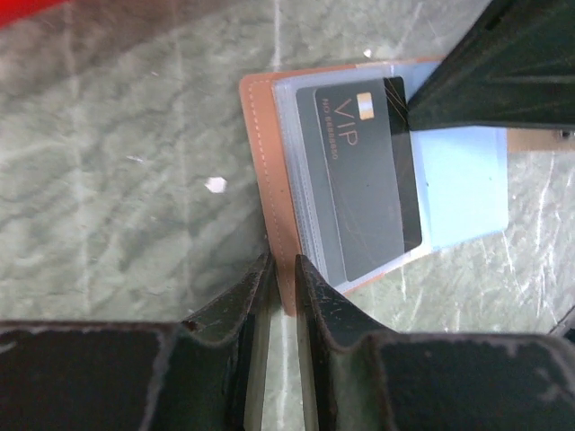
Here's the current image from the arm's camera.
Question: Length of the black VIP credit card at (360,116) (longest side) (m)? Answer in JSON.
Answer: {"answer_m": 0.087}

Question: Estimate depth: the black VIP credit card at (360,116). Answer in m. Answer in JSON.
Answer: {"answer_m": 0.158}

